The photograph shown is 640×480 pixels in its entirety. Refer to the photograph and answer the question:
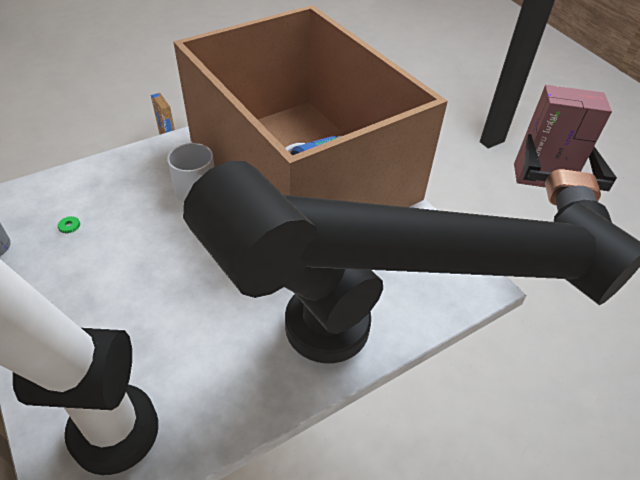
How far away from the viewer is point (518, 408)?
64.12 inches

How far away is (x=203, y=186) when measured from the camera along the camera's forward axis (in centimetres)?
54.6

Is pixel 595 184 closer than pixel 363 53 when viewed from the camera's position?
Yes

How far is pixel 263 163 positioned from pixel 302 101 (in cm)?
43.9

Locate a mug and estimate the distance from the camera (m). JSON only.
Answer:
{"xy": [188, 161], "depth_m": 1.028}

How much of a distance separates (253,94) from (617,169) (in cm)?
194.9

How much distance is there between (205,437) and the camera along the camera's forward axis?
2.333ft

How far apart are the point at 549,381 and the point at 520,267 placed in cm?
119.9

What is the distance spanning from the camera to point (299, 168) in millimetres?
772

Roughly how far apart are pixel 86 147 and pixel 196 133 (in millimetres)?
1546

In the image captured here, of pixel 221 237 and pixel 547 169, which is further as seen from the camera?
pixel 547 169

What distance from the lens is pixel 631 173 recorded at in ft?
7.869

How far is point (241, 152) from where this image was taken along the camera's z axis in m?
0.902

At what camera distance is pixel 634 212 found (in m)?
2.228

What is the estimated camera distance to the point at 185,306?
85.0cm

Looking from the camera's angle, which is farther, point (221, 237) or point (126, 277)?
point (126, 277)

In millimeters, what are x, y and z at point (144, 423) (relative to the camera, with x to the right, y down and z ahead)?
(-223, 233, 685)

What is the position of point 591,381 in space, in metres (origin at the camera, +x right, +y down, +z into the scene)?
(0.855, 0.445, 1.698)

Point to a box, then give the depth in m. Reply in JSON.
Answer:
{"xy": [564, 129], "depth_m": 0.895}
